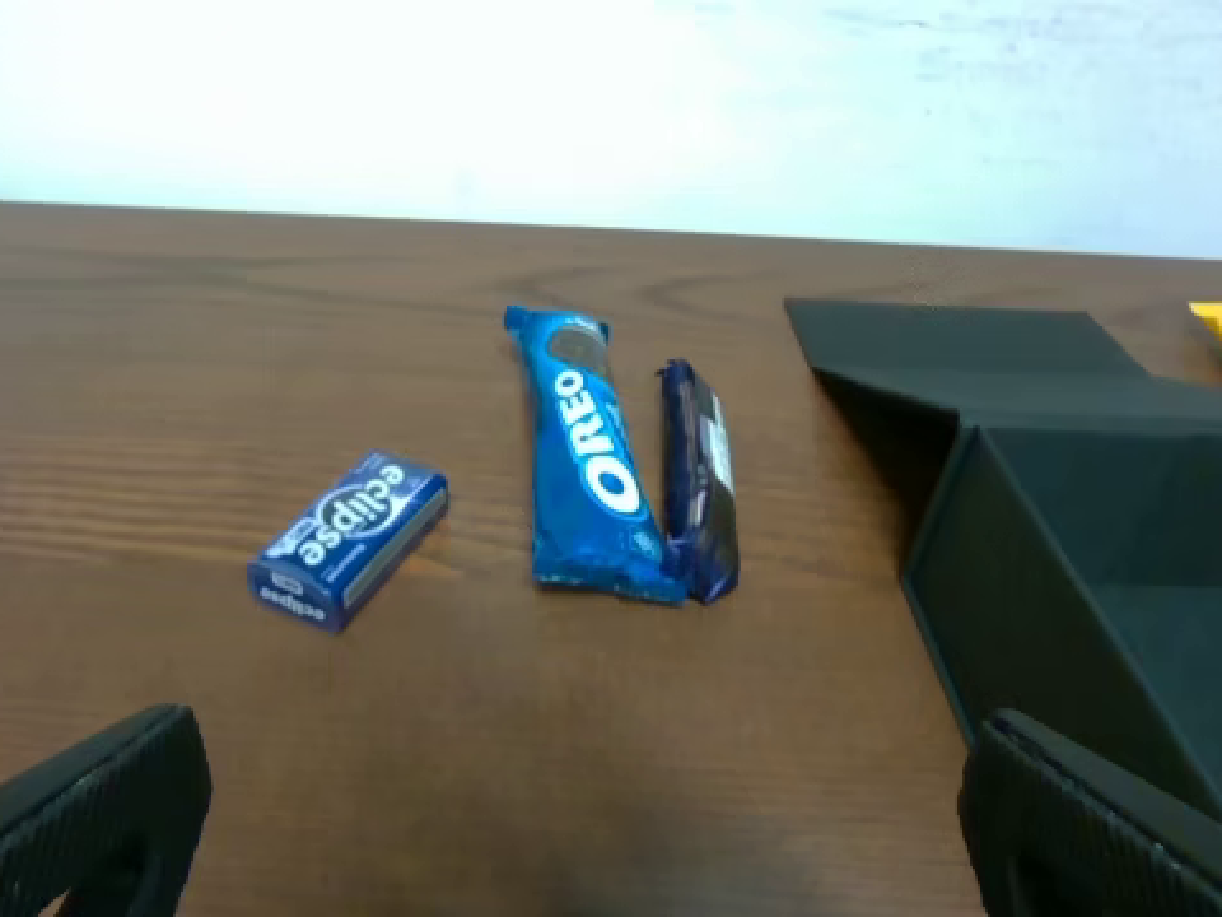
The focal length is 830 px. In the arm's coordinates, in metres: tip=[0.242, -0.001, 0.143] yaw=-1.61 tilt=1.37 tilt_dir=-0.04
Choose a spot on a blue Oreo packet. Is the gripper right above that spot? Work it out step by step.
Blue Oreo packet: pixel (599, 543)
Going straight down, the gripper lands: below the picture
Error right in the picture ≈ 0.014 m
Error up in the picture ≈ 0.166 m
Picture right, in the arm's axes = (cos(yaw), sin(yaw)) = (cos(-1.61), sin(-1.61)) = (-0.039, -0.999)
Picture up, in the arm's axes = (-sin(yaw), cos(yaw)) = (0.999, -0.039)
Move = error right × picture right + error up × picture up = 0.014 × (-0.039, -0.999) + 0.166 × (0.999, -0.039) = (0.165, -0.020) m
Goal = tip + move = (0.242, -0.001) + (0.165, -0.020) = (0.407, -0.021) m
Distance to move = √(0.165² + (-0.020)²) = 0.166 m
Lined up (within 0.02 m)? 0.166 ≥ 0.02, so no
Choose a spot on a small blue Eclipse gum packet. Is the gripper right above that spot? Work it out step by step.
Small blue Eclipse gum packet: pixel (350, 538)
Going straight down, the gripper lands: below the picture
Error right in the picture ≈ -0.079 m
Error up in the picture ≈ 0.170 m
Picture right, in the arm's axes = (cos(yaw), sin(yaw)) = (cos(-1.61), sin(-1.61)) = (-0.039, -0.999)
Picture up, in the arm's axes = (-sin(yaw), cos(yaw)) = (0.999, -0.039)
Move = error right × picture right + error up × picture up = -0.079 × (-0.039, -0.999) + 0.170 × (0.999, -0.039) = (0.173, 0.072) m
Goal = tip + move = (0.242, -0.001) + (0.173, 0.072) = (0.415, 0.071) m
Distance to move = √(0.173² + 0.072²) = 0.187 m
Lined up (within 0.02 m)? 0.187 ≥ 0.02, so no
